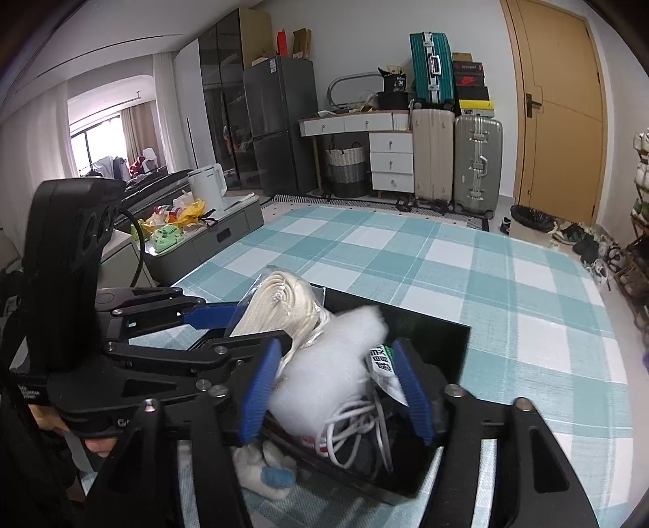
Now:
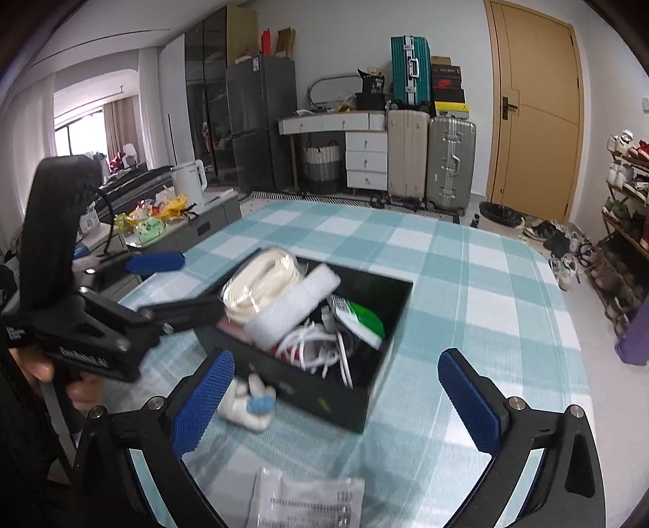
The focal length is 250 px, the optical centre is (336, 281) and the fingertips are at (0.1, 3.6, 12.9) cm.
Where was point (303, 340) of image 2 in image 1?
[335, 420]
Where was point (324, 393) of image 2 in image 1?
[357, 481]
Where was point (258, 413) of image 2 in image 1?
[276, 485]
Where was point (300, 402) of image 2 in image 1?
[326, 474]
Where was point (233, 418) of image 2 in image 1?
[245, 484]
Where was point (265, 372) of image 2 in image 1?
[284, 443]
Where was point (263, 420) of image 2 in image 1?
[281, 491]
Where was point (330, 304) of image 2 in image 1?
[366, 357]
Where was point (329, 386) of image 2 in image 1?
[367, 484]
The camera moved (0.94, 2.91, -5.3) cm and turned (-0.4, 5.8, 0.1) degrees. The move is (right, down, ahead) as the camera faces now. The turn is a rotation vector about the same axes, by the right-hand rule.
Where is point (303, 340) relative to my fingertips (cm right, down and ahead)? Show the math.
Match in image 1: (335, 420)
Lens distortion: too large to triangulate
Depth by eye ≈ 16.6 cm
Right of the camera = (x − centre x) × depth / focal length = (303 − 336) × 16.6 / 250 = -2.2 cm
Down from the camera = (y − centre y) × depth / focal length = (340 − 281) × 16.6 / 250 = 3.9 cm
Offset = (right, down, depth) − fingertips = (-2.2, 3.9, 16.6) − (0.1, 3.6, 12.9) = (-2.3, 0.3, 3.7) cm
Would closing now pinch that exact spot? no
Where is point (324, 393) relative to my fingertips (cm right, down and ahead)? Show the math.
Match in image 1: (357, 481)
Lens distortion: too large to triangulate
Depth by eye ≈ 15.0 cm
Right of the camera ≈ -0.8 cm
Down from the camera ≈ 7.2 cm
Offset = (right, down, depth) − fingertips = (-0.8, 7.2, 15.0) − (0.1, 3.6, 12.9) = (-0.9, 3.6, 2.1) cm
Would closing now pinch that exact spot? no
